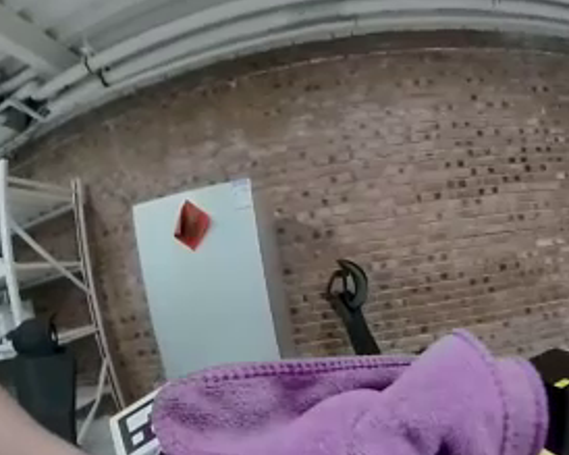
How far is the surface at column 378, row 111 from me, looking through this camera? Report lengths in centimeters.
about 176.9cm
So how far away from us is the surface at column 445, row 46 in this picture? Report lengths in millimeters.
about 1742mm
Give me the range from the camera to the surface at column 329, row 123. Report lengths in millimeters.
about 1810mm
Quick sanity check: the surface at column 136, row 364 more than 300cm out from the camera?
no
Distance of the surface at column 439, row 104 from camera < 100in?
yes
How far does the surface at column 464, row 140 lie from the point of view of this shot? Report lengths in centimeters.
about 166.1cm
